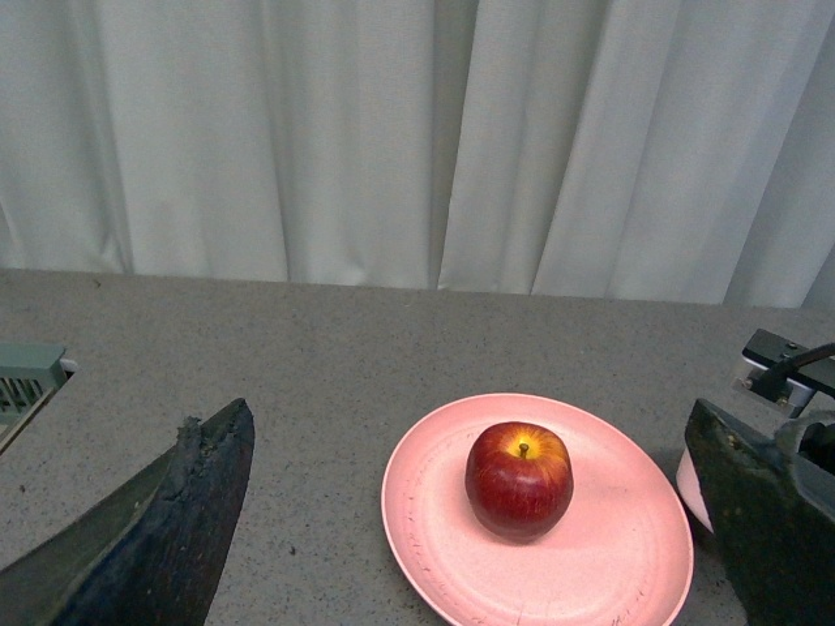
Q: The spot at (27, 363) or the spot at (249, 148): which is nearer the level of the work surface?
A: the spot at (27, 363)
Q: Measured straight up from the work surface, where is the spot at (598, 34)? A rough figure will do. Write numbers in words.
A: twelve inches
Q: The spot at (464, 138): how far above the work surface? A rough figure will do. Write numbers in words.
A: eight inches
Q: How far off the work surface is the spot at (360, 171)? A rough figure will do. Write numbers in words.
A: six inches
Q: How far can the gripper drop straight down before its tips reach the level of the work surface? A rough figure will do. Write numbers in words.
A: eleven inches
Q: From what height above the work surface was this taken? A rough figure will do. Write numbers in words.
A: fourteen inches
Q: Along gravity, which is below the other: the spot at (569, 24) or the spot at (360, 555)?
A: the spot at (360, 555)
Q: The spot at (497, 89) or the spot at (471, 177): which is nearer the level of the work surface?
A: the spot at (471, 177)
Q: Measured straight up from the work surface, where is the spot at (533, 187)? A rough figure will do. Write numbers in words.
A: six inches
